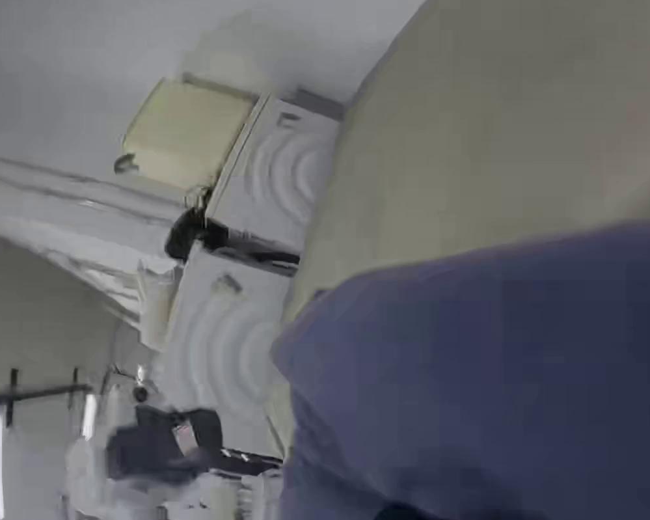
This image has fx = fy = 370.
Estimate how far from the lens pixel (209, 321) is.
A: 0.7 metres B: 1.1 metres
B
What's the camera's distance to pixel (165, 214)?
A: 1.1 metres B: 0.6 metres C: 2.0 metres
C
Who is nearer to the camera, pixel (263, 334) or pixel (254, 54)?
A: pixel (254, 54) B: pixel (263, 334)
B
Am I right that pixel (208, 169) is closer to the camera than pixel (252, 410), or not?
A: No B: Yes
A
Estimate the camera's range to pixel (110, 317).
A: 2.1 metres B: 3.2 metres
B
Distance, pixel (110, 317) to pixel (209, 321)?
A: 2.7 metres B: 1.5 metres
A
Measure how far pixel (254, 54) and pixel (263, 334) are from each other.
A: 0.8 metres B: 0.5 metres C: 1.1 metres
C
